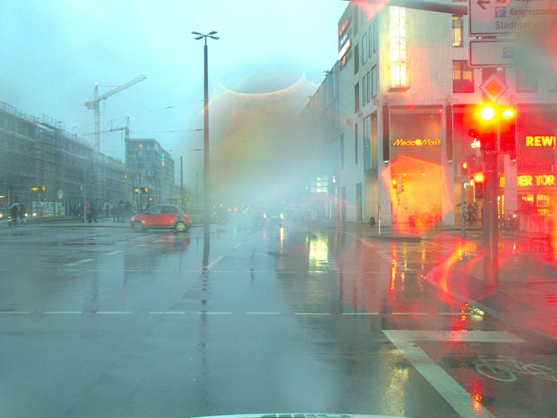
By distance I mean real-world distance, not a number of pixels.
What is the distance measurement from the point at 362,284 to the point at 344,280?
1.78 m

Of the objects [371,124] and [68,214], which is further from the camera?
[68,214]

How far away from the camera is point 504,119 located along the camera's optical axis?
150 ft

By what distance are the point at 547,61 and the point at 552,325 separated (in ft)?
18.2

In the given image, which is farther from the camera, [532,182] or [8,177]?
[8,177]

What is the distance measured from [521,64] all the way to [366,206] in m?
40.8

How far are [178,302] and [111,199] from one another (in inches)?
1935

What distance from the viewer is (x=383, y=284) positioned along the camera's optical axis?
4534 cm

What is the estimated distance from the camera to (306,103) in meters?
56.2

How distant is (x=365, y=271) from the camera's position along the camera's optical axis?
51141 millimetres

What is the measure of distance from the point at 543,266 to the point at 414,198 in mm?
38525

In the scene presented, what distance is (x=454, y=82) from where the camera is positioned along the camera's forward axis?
427 inches

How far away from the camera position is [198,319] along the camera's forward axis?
296 inches

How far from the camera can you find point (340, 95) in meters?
61.6

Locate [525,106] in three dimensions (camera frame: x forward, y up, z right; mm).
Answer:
(45759, 7941, 20114)

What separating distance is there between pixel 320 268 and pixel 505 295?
4754 cm

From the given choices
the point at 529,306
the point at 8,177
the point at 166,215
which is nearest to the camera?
the point at 529,306

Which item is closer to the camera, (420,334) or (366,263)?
(420,334)

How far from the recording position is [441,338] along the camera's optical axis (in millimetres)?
6633

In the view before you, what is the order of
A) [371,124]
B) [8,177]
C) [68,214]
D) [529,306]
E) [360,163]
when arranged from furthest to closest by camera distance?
1. [68,214]
2. [8,177]
3. [360,163]
4. [371,124]
5. [529,306]

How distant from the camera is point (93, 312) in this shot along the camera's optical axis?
7.70 meters

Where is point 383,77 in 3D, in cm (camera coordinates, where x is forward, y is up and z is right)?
(1105, 247, 206)

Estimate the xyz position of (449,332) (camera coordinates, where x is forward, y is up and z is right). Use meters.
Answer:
(6.90, -1.43, 2.09)
